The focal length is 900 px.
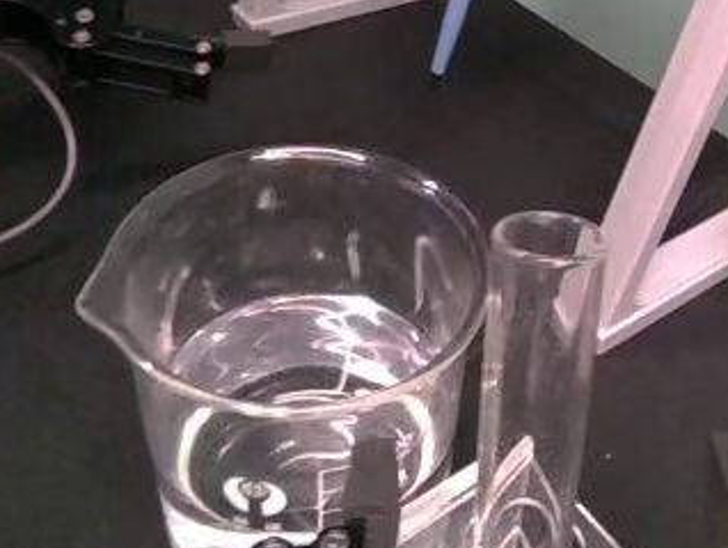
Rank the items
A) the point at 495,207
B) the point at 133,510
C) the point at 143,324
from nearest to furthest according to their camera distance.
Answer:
the point at 143,324, the point at 133,510, the point at 495,207

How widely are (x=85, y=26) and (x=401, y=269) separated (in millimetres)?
157

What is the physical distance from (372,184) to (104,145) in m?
0.231

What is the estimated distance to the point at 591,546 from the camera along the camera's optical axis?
30.8cm

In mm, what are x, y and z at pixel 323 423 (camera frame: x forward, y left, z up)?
(213, 8, -33)

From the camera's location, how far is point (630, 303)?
1.190 feet

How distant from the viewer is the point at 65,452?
33.9 cm

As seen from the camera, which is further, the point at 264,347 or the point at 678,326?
the point at 678,326

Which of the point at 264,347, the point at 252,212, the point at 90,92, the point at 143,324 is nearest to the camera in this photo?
the point at 143,324

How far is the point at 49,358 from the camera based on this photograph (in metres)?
0.366

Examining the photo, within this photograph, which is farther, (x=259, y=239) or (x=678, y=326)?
(x=678, y=326)

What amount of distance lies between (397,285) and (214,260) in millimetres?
56

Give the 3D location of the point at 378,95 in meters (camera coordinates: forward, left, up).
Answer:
(0.502, -0.009, 0.100)

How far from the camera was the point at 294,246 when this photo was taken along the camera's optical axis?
283 millimetres

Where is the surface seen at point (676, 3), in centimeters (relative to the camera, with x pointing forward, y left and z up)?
(83.5, -30.6, 26.5)

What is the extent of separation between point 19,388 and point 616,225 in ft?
0.760

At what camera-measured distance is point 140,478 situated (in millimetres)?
333

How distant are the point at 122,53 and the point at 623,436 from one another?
0.240 meters

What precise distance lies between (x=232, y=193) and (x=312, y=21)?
12.21 inches

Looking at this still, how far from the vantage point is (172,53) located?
1.151 feet

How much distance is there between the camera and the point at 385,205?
0.882 feet

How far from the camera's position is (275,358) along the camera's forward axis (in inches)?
11.86

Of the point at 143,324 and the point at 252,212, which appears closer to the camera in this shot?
the point at 143,324
